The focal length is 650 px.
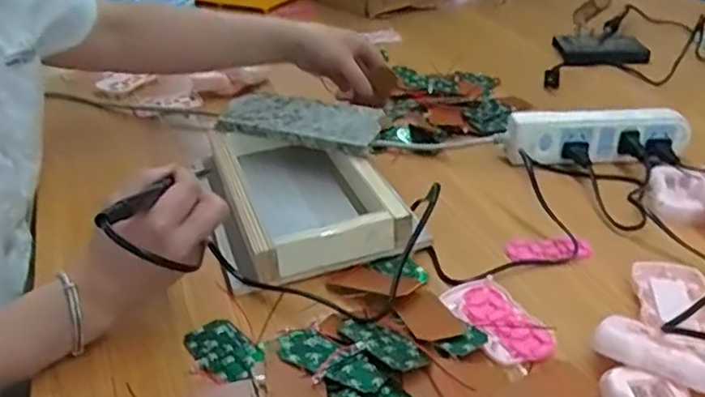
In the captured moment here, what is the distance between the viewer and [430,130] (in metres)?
0.773

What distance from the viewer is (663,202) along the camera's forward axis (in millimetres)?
616

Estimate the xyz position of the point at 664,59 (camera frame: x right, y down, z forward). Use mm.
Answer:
(506, -226, 1052)

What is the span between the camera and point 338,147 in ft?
2.146

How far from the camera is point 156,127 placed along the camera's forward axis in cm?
83.7

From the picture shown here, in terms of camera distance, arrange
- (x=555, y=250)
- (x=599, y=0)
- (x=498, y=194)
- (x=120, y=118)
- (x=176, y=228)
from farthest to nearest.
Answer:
(x=599, y=0) > (x=120, y=118) > (x=498, y=194) > (x=555, y=250) > (x=176, y=228)

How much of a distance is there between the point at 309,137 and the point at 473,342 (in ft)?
0.928

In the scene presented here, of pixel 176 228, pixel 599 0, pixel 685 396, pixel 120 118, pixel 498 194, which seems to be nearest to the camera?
pixel 685 396

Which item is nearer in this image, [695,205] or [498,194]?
[695,205]

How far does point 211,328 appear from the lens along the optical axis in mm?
486

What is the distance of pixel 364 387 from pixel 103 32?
0.502 meters

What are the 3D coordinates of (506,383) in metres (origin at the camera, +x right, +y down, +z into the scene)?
(0.103, 0.124, 0.434)

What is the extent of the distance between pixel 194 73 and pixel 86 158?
19.0 centimetres

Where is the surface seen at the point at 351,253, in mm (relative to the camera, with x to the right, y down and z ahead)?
(-1, 47, 546)

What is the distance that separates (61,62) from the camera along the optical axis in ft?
2.378

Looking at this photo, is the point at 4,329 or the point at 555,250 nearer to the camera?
the point at 4,329

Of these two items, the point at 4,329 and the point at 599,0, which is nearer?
the point at 4,329

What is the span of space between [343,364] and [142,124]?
540 millimetres

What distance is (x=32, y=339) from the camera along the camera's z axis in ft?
1.493

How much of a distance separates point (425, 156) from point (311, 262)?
0.245 m

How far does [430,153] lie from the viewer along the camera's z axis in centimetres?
73.0

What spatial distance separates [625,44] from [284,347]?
2.680 feet

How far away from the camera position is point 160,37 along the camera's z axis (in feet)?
2.415
